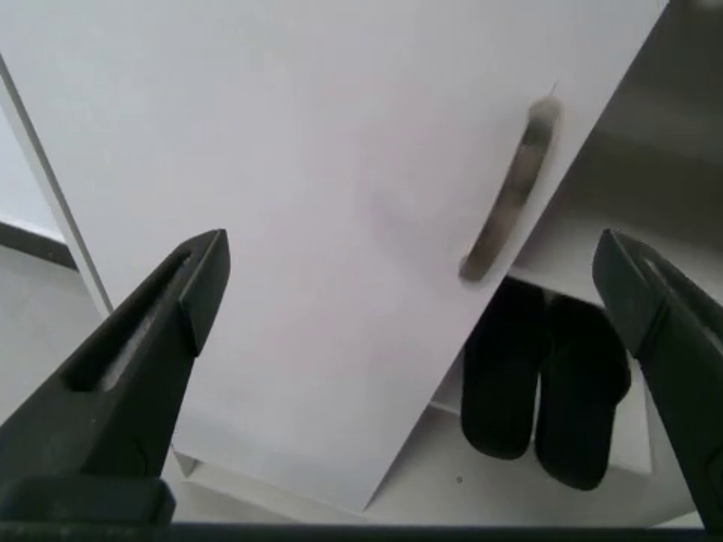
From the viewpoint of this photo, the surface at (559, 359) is twenty-two inches away.
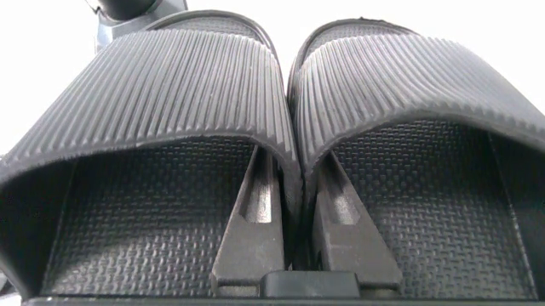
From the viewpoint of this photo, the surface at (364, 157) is five inches away.
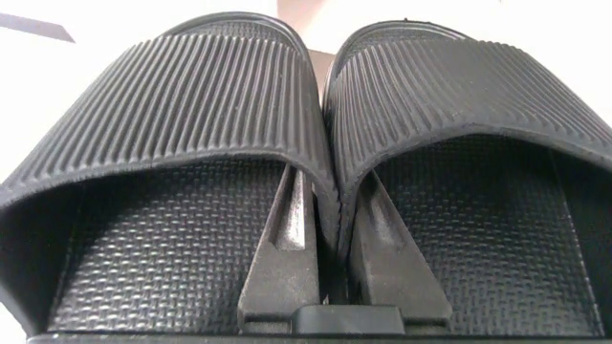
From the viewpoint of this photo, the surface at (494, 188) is five inches away.
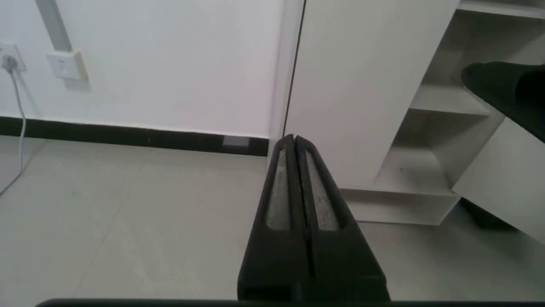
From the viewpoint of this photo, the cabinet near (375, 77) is twenty-two inches away.
